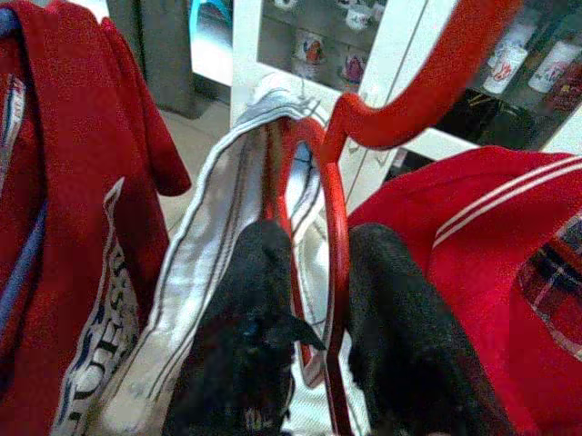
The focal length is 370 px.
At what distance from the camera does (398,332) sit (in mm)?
63

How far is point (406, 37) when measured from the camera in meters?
0.656

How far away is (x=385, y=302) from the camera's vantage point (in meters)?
0.068

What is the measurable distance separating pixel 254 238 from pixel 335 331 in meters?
0.028

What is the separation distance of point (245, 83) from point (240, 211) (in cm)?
76.2

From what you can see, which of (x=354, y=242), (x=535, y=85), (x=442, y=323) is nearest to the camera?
(x=442, y=323)

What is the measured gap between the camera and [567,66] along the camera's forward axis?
682 mm

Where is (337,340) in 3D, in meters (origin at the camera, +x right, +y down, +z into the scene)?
(0.011, 0.029, 0.087)

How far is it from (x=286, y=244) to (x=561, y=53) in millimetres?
853

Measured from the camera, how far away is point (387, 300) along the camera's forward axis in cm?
6.8

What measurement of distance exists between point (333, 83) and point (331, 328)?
3.109ft

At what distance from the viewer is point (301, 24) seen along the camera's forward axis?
79.8cm

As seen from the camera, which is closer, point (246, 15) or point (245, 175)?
point (245, 175)

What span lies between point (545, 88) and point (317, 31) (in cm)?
47.4

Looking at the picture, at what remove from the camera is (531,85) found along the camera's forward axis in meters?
0.719

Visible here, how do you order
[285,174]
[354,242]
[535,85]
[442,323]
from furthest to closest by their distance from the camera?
[535,85], [285,174], [354,242], [442,323]

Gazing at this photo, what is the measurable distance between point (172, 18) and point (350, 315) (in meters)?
1.241

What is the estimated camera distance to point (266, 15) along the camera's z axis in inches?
30.54

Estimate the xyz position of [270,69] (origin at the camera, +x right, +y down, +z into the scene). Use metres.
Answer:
(-0.045, -0.335, 0.832)

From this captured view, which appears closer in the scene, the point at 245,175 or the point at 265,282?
the point at 265,282

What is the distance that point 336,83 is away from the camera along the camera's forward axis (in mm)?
947

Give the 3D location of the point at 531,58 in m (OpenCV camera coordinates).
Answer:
(0.477, -0.313, 0.719)
